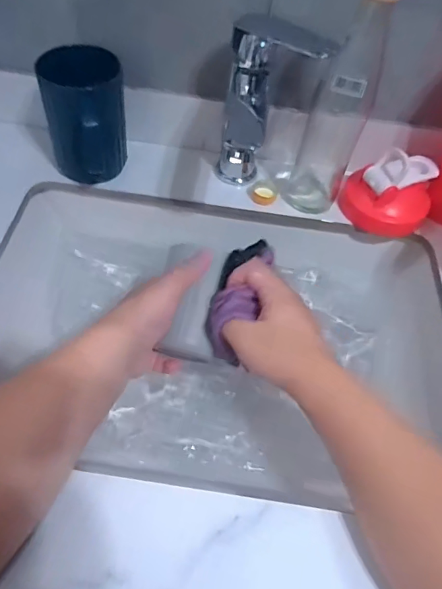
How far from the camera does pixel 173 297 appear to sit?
0.379 meters

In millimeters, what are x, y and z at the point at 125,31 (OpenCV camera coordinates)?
(-100, -273, 475)

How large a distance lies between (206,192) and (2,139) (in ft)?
0.836

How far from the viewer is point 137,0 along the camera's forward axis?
45.0 centimetres

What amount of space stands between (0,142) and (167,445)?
0.403m

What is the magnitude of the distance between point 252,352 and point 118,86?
0.955 ft

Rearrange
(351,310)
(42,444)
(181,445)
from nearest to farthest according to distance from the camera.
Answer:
1. (42,444)
2. (181,445)
3. (351,310)

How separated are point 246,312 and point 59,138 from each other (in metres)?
0.272

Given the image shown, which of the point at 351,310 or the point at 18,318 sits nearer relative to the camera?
the point at 18,318

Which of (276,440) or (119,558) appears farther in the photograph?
(276,440)

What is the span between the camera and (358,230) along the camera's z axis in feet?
1.661

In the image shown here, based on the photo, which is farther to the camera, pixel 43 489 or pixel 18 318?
pixel 18 318

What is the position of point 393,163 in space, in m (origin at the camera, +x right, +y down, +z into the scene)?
(0.180, -0.136, 0.488)

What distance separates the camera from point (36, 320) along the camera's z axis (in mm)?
469

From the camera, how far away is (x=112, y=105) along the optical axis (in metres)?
0.440

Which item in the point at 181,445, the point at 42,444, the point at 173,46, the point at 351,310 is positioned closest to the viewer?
the point at 42,444

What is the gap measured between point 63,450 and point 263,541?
15.2cm

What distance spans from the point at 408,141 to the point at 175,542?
488mm

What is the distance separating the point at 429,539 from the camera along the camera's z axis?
28.6 cm

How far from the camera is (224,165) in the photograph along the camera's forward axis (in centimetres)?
52.2

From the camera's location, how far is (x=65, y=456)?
0.959 ft

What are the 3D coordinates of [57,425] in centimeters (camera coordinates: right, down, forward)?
(-11.0, 8.9, 28.7)

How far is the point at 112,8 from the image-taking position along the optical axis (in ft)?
1.517
